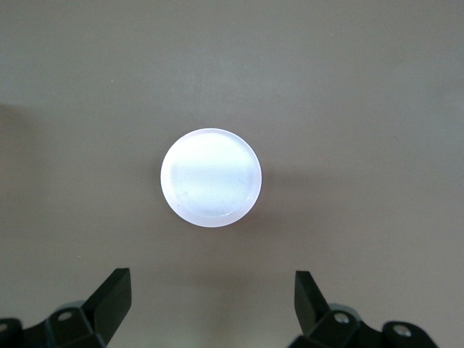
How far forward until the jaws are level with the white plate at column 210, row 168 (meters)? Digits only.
0.367
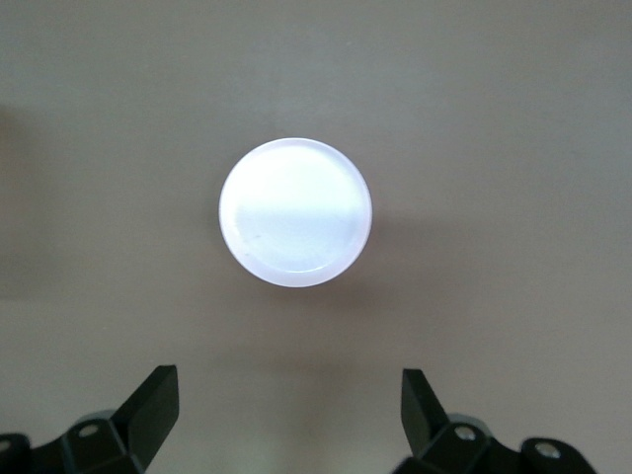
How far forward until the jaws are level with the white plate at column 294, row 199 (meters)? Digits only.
0.325
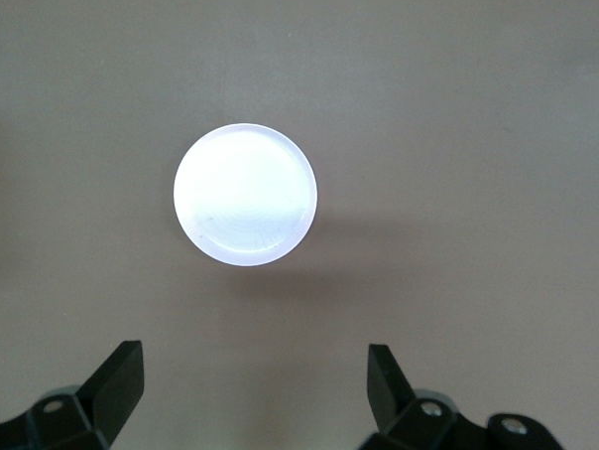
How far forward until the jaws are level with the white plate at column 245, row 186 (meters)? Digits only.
0.353
